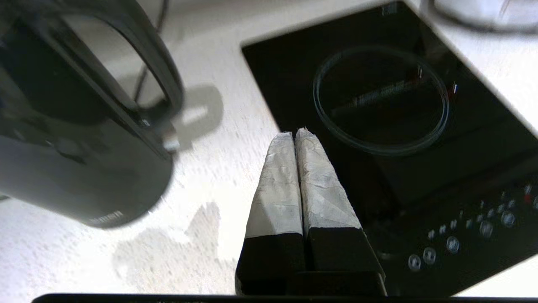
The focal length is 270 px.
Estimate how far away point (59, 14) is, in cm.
16.5
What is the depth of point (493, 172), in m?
0.335
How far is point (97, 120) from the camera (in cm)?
21.7
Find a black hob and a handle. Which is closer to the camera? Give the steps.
Black hob: at (363, 80), depth ≈ 40.5 cm
Handle: at (120, 13), depth ≈ 17.6 cm
Comparison: 17.6 < 40.5
Closer to the camera: handle
